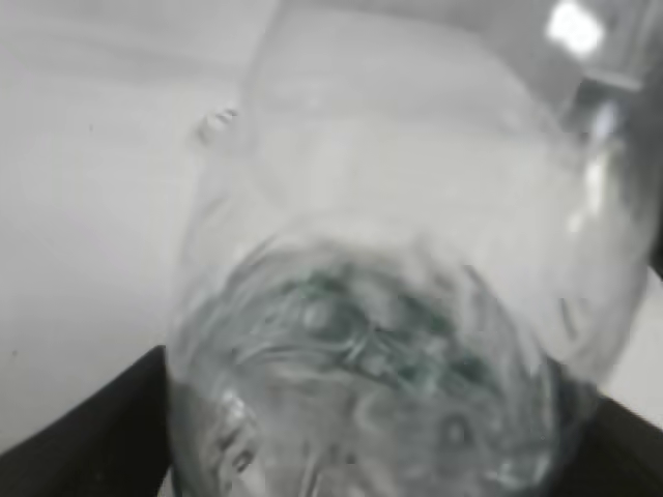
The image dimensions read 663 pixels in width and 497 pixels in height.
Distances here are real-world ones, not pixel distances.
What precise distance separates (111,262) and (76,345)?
36 millimetres

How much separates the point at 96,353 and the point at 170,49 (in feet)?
0.752

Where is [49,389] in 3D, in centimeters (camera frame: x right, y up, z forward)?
(-8.1, -4.6, 14.8)

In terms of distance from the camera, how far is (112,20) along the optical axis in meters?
0.346

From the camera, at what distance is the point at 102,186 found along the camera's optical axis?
217 millimetres

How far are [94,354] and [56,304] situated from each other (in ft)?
0.082

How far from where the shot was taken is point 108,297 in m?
0.175

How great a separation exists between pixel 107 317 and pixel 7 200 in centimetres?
7.5

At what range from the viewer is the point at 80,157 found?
22.9 cm

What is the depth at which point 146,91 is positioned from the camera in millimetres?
282

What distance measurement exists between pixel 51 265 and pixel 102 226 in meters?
0.025

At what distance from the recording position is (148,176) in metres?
0.227

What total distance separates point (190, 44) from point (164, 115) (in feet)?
0.310

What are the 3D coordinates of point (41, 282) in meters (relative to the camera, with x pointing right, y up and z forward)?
(-0.099, -0.017, 0.176)

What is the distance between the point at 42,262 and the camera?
0.182 meters

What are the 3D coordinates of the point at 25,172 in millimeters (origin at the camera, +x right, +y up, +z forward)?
(-129, 25, 216)

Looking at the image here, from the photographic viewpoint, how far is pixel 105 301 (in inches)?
6.83

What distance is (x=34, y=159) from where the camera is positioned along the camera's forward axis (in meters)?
0.223
